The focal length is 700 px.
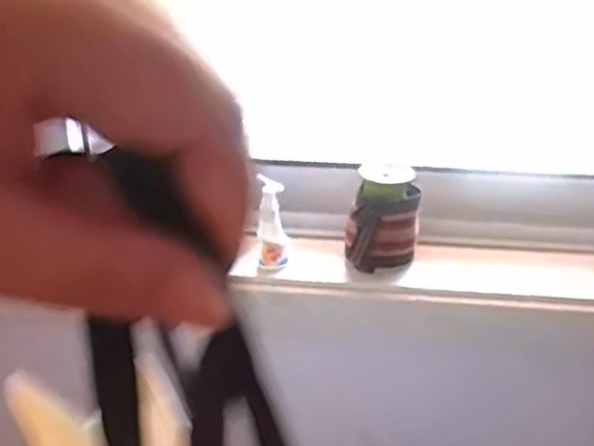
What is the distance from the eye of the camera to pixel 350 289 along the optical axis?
730 mm

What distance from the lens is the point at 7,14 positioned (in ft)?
0.506

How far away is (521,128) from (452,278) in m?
1.844

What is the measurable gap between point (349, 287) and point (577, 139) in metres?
1.990

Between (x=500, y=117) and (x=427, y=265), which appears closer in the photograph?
(x=427, y=265)

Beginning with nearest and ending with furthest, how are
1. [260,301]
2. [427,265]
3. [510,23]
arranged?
1. [260,301]
2. [427,265]
3. [510,23]

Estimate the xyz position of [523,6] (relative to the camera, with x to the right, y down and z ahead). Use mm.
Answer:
(721, -689, 2271)

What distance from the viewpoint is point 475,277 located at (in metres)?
0.798

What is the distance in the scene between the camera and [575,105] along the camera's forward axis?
2419 mm

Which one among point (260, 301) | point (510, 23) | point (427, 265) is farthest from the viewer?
point (510, 23)

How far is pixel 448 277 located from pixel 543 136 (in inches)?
73.49

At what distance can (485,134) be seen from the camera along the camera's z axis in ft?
8.273

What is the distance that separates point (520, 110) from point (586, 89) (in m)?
0.215

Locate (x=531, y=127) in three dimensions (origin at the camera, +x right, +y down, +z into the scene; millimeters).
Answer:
(817, -332, 2485)

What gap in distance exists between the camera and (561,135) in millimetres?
2471

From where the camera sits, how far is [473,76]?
2403 mm

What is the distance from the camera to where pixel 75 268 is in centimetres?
14.3

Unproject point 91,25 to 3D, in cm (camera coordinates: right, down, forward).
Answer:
(-5.0, -4.8, 17.0)

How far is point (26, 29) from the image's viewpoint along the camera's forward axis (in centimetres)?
16.2

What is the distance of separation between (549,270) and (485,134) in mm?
1807

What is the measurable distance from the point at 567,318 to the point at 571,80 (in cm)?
189.6

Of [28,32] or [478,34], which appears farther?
[478,34]
